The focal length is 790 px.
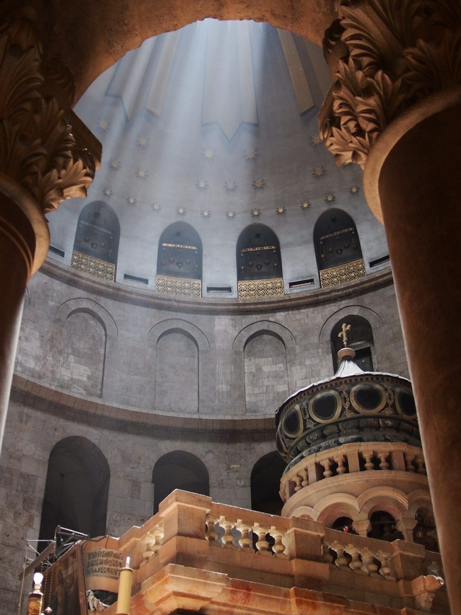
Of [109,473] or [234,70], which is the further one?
[234,70]

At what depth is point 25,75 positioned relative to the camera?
260 inches

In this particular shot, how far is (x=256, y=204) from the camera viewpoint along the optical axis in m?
27.7

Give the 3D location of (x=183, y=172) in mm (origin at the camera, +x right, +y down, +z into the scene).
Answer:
(-1657, -4752, 27917)

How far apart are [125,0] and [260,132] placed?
66.3 feet

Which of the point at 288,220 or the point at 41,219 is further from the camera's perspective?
the point at 288,220

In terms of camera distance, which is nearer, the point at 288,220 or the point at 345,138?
the point at 345,138

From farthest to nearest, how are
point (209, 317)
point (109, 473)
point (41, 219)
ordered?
point (209, 317) > point (109, 473) > point (41, 219)

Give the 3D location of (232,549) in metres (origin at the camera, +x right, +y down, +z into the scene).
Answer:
(0.02, 3.16, 10.19)

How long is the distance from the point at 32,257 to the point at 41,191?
0.57 m

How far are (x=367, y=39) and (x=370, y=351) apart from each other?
1833 cm

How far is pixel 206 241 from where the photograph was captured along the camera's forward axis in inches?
1074

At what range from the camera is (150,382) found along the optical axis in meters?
24.0

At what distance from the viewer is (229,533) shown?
10413mm

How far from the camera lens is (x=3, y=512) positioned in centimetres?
1871

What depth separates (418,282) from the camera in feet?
18.0

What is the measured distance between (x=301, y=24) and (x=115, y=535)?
595 inches

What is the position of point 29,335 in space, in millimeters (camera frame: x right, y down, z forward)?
(-5742, 791, 22354)

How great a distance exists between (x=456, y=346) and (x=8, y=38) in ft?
14.4

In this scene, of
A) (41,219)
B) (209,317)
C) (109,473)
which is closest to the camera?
(41,219)

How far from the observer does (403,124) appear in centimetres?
619

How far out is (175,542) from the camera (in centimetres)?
958

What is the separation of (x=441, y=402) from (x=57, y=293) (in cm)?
1991
